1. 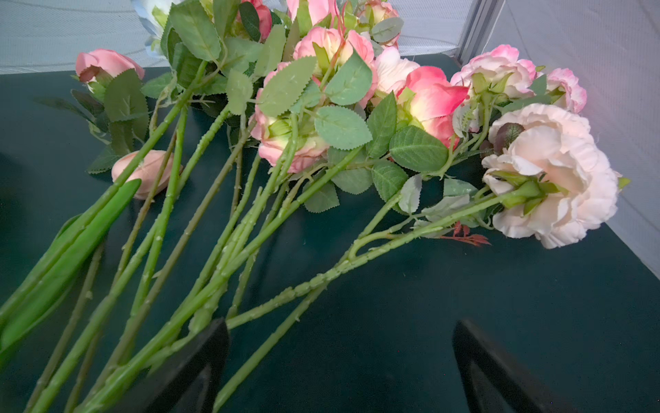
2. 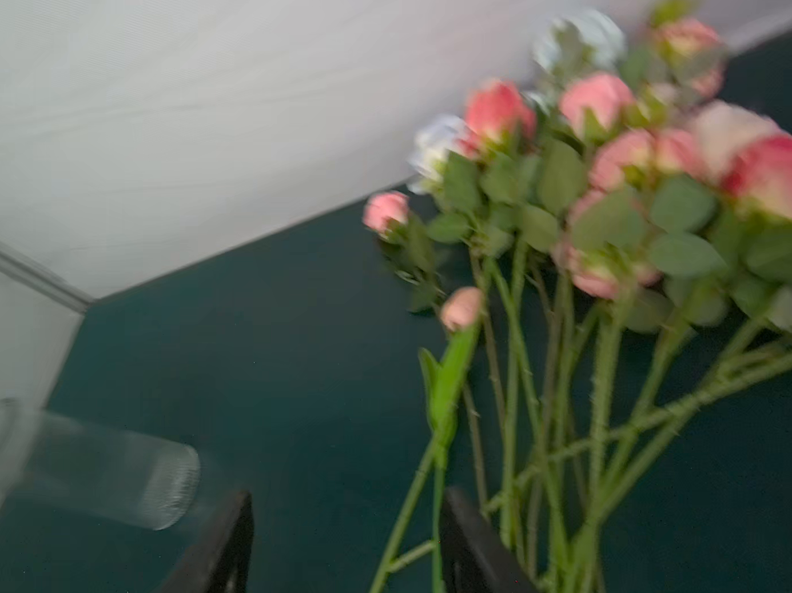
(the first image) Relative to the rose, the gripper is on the left.
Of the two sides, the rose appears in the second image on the right.
